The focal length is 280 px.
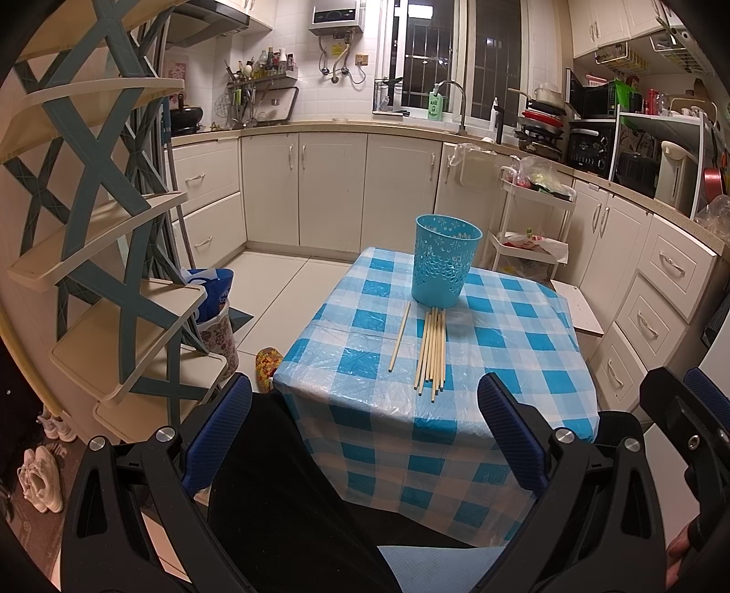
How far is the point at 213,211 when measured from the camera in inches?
50.61

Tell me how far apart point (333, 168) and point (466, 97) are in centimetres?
114.3

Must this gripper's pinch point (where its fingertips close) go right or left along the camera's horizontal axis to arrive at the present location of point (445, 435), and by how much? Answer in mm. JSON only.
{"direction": "right", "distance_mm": 106}

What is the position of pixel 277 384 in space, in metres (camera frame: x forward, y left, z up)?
(0.367, 0.120, -0.123)

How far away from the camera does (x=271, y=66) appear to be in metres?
1.38

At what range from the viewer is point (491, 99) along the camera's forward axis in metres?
1.45

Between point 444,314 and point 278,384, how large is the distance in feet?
1.09

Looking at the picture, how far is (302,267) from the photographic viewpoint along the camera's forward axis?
157.0cm

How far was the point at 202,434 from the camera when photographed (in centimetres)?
6.9

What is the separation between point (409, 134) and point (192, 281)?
1153 mm

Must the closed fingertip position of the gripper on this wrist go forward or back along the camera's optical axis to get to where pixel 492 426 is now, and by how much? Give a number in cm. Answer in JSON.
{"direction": "back", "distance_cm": 3.6}

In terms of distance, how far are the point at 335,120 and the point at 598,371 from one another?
6.794ft

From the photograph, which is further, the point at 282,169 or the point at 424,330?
the point at 282,169

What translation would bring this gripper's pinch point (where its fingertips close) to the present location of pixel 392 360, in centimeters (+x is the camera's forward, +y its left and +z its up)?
(28.3, -4.4, -6.1)

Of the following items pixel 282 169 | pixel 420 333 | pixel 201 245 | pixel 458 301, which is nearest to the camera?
pixel 420 333

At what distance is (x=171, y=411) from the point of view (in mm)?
321

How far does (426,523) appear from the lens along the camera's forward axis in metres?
0.41

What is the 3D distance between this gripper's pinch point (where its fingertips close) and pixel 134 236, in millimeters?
299

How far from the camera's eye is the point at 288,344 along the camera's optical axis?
1.05 metres

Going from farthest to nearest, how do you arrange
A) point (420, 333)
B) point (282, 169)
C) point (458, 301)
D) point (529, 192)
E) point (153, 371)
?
point (282, 169) → point (529, 192) → point (458, 301) → point (420, 333) → point (153, 371)

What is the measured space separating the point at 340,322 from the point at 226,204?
4.202 feet

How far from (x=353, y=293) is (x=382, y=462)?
0.33m

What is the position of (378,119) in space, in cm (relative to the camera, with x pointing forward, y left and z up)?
(163.4, -10.7, 120.1)

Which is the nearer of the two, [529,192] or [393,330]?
[393,330]

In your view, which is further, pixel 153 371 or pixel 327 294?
pixel 327 294

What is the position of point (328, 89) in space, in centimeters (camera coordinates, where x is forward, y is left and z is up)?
(155.0, 23.8, 143.5)

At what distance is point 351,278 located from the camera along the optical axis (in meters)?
0.62
